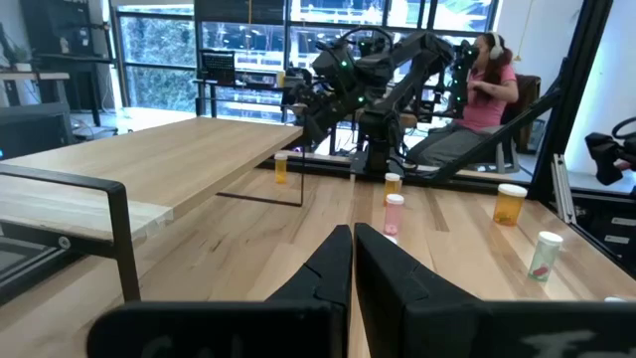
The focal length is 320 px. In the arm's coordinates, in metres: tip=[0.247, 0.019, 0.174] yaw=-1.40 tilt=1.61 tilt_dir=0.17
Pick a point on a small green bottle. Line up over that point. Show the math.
Small green bottle: pixel (549, 245)
Where the gripper would land: below the picture
Offset right in the picture ≈ 0.297 m
Offset up in the picture ≈ 0.270 m
Picture right, in the arm's axes = (cos(yaw), sin(yaw)) = (cos(-1.40), sin(-1.40)) = (0.170, -0.985)
Picture up, in the arm's axes = (-sin(yaw), cos(yaw)) = (0.985, 0.170)
Move = offset right * picture right + offset up * picture up = 0.297 * (0.170, -0.985) + 0.270 * (0.985, 0.170) = (0.316, -0.247) m
Target = tip + move = (0.247, 0.019) + (0.316, -0.247) = (0.563, -0.228) m
Distance to move = sqrt(0.316^2 + (-0.247)^2) = 0.401 m
Lined up before moving (within 0.02 m)? 0.401 >= 0.02, so no
